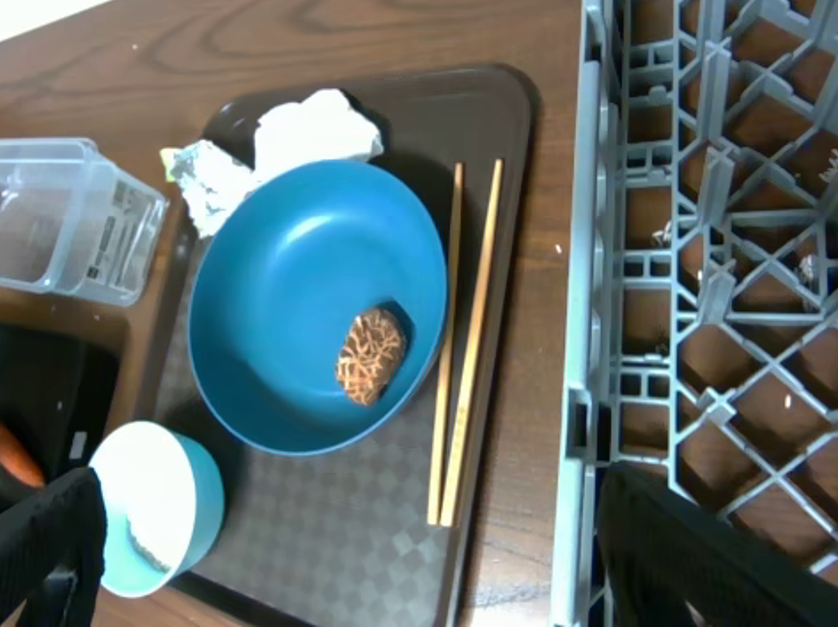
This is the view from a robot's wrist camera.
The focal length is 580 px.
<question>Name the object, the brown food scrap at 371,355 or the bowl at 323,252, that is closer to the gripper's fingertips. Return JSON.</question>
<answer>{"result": "brown food scrap"}</answer>
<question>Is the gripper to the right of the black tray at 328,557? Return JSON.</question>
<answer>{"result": true}</answer>
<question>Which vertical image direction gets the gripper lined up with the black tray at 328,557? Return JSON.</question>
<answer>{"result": "down"}</answer>
